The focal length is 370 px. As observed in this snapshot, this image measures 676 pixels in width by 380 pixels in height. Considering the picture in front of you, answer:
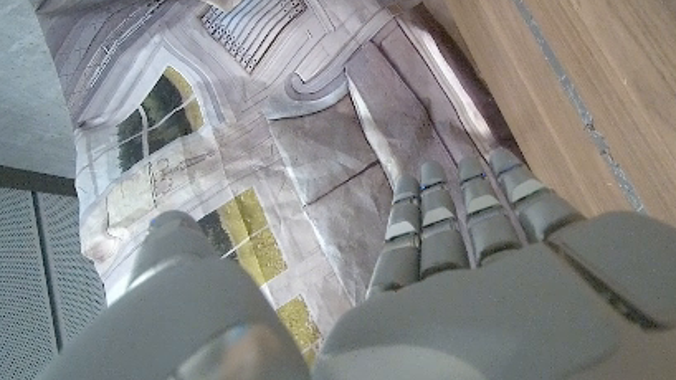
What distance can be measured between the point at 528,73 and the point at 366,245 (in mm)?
348

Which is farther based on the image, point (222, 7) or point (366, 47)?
point (222, 7)

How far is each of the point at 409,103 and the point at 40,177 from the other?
59.63 inches

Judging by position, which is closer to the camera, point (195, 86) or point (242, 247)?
point (242, 247)

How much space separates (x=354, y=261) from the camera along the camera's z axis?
1.979ft

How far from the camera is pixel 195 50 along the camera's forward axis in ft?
2.579

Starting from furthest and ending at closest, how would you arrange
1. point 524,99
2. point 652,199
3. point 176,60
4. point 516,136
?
point 176,60, point 516,136, point 524,99, point 652,199

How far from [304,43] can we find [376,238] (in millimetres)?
351

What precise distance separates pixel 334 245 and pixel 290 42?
1.167 feet

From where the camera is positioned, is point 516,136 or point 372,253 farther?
point 372,253

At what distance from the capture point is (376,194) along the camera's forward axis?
617mm

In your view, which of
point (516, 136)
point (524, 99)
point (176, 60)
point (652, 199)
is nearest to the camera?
point (652, 199)

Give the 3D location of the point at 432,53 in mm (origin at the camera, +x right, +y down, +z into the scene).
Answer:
(163, -214, 607)

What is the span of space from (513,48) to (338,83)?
1.185ft

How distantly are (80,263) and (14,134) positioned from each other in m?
0.445

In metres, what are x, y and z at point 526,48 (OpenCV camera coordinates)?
(0.197, -0.136, 0.356)

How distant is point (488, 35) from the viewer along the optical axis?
461 millimetres

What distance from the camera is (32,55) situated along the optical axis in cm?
112.9

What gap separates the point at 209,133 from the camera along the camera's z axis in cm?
75.7

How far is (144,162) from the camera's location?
0.771 meters

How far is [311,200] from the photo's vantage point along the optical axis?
2.067 ft

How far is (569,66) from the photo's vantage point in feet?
0.917

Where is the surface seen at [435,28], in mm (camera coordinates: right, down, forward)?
(169, -255, 610)
